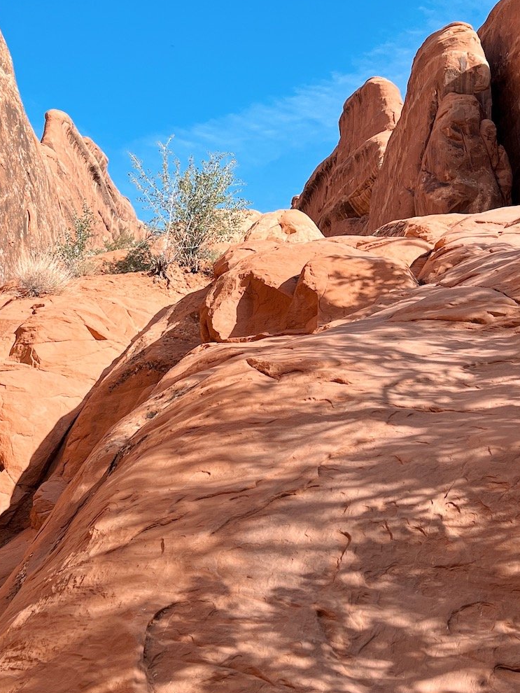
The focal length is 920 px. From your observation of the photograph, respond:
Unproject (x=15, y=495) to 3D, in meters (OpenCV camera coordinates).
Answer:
(-2.88, 1.73, 11.02)

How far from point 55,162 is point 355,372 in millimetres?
35067

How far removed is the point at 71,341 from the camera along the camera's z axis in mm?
13045

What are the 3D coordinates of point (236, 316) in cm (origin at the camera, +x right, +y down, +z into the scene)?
(-22, -30, 880)

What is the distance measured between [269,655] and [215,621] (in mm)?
242

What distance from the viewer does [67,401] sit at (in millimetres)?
12304

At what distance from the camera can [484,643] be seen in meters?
3.17

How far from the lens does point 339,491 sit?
3.76 metres

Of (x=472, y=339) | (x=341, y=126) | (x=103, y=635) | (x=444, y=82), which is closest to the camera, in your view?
(x=103, y=635)

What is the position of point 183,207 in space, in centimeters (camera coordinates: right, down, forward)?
(-137, -249, 1624)

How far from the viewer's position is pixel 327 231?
28585mm

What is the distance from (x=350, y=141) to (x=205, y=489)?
28.9m

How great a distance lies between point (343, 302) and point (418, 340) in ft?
7.46

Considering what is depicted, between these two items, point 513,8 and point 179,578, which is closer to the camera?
point 179,578

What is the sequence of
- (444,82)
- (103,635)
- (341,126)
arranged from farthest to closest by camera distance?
(341,126), (444,82), (103,635)

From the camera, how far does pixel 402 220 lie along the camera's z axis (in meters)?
9.30

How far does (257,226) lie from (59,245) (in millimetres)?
7341

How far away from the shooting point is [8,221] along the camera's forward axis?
19.9m

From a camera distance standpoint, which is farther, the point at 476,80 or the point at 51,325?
the point at 476,80

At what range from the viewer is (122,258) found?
17.0 metres

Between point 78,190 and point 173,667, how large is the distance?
4068cm

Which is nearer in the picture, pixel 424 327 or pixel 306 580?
pixel 306 580

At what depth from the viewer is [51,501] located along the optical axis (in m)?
8.43
